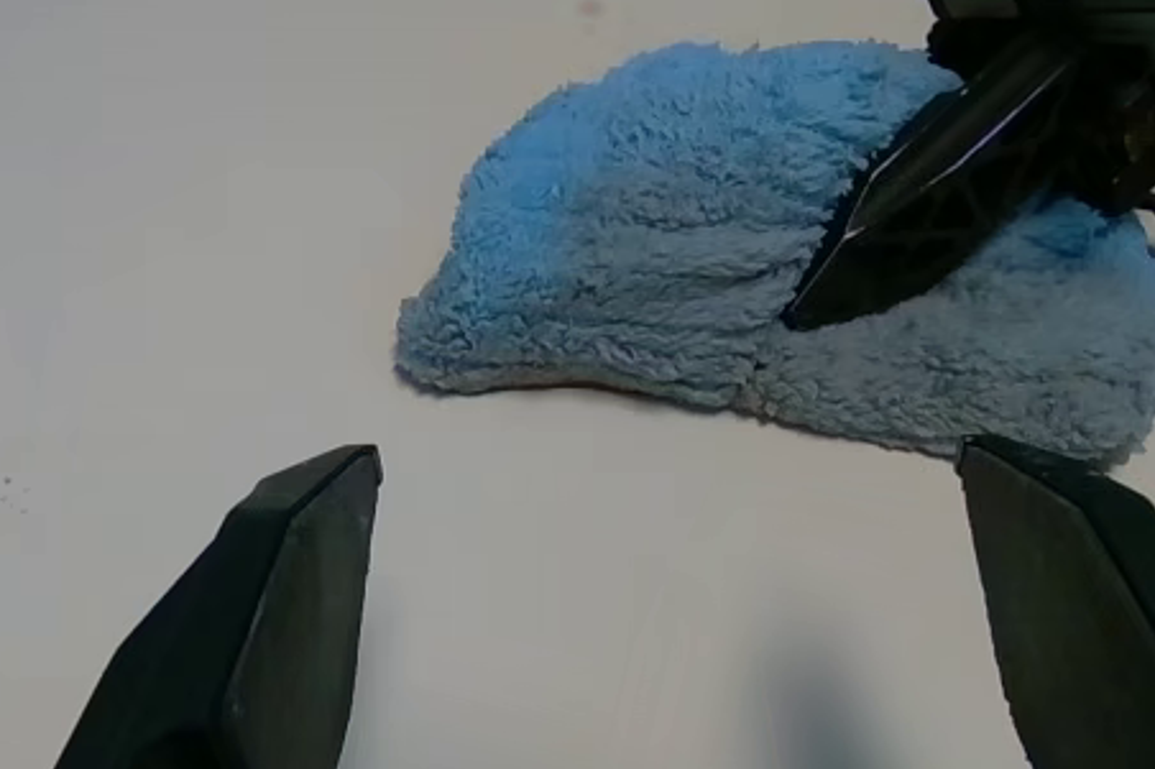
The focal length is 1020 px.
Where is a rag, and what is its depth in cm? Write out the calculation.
Location: (634, 238)
Endpoints: (782, 423), (832, 41)
Size in the image = √((832 - 782)² + (423 - 41)²) = 385 px
Actual size ≈ 7.8 cm
Distance = focal length × actual size / size in the image = 1020 × 7.8 / 385 = 20.7 cm
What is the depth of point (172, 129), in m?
0.282
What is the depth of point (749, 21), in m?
0.356
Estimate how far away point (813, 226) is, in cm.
19.9
